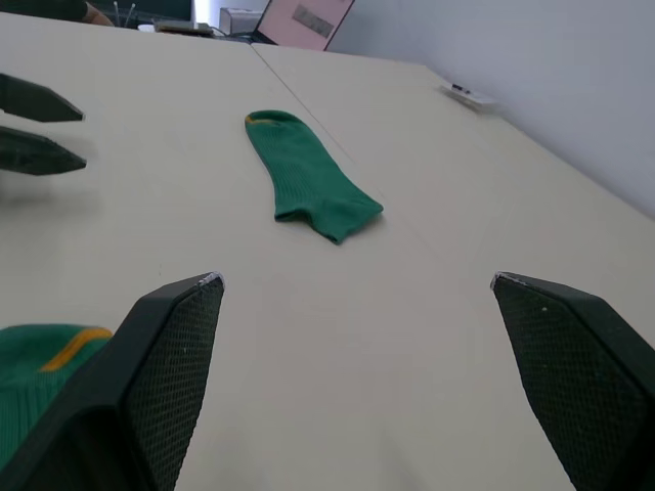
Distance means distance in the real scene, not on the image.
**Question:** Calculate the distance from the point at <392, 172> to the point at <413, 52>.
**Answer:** 58.7 cm.

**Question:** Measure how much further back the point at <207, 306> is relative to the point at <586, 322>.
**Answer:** 2.2 cm.

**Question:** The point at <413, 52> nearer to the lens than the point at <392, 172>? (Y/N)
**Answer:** N.

